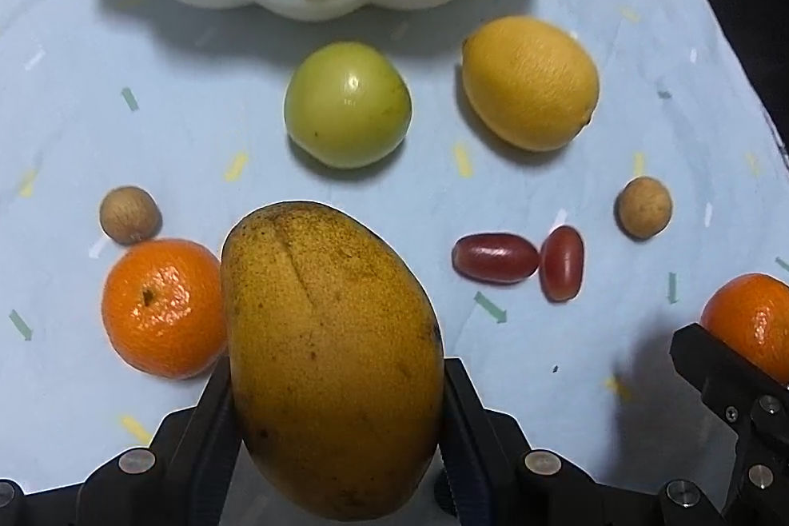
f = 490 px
If this image were rotated 180 degrees, on which side of the yellow lemon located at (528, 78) would the small brown round fruit located at (129, 212) be, right or left?
A: right
B: left
A
With image rows numbered from the top starting at zero, is the row number of the small brown round fruit located at (129, 212) smaller than that of the yellow lemon?
A: no
B: yes
A
If the small brown round fruit located at (129, 212) were shoved straight away from the yellow lemon, which way would it slide in the camera's view, right or left?
A: left
B: right
A
